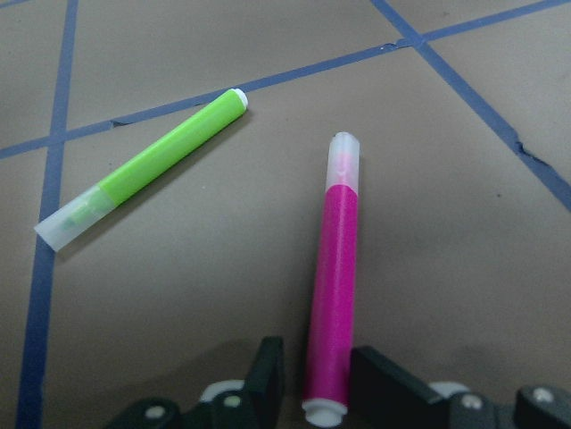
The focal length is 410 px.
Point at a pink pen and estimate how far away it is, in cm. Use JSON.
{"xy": [326, 392], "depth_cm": 13.8}
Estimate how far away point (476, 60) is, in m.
0.26
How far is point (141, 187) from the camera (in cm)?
21.9
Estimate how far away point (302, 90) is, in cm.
26.1
